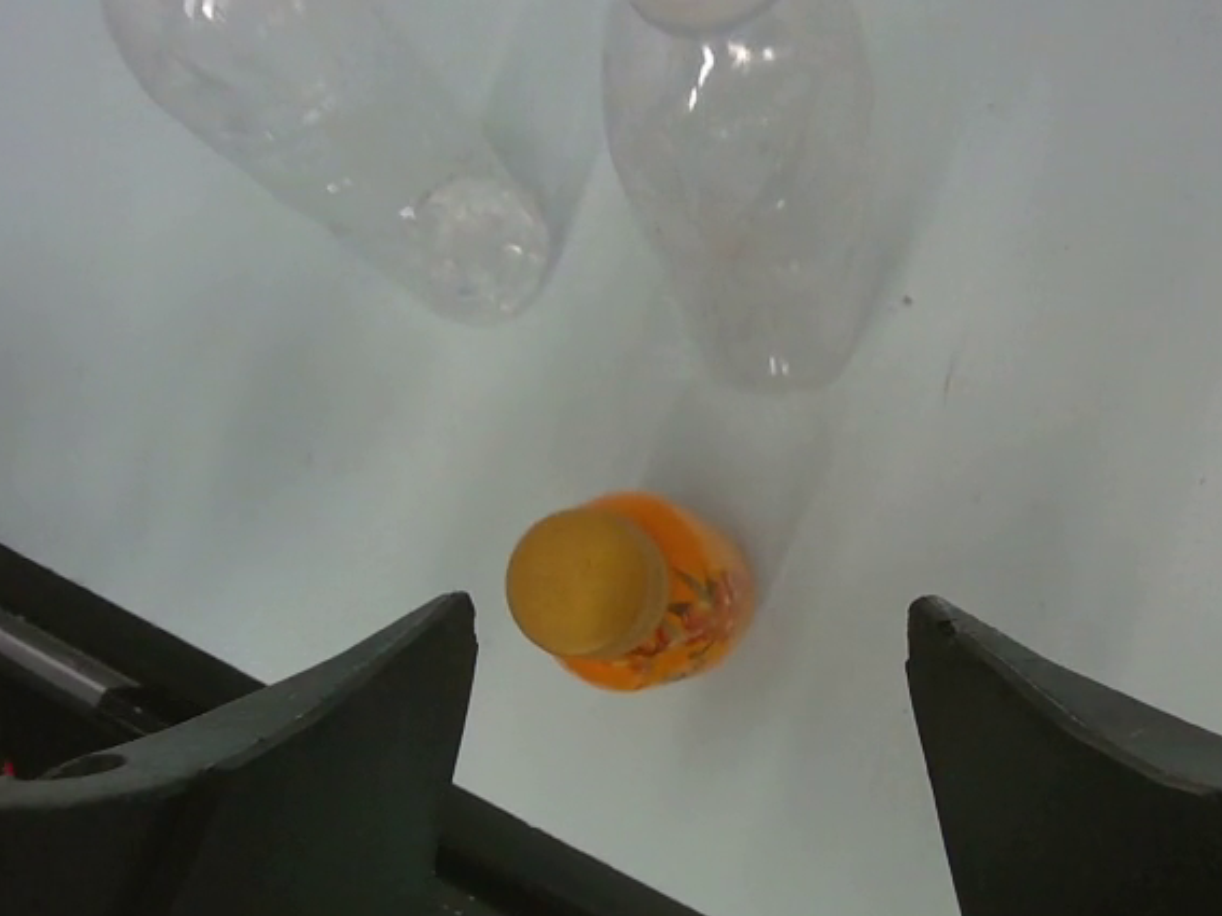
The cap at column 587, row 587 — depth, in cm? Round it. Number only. 22
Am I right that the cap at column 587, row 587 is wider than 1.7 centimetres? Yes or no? yes
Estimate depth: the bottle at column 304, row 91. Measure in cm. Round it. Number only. 22
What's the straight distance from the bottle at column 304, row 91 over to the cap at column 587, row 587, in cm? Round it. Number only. 15
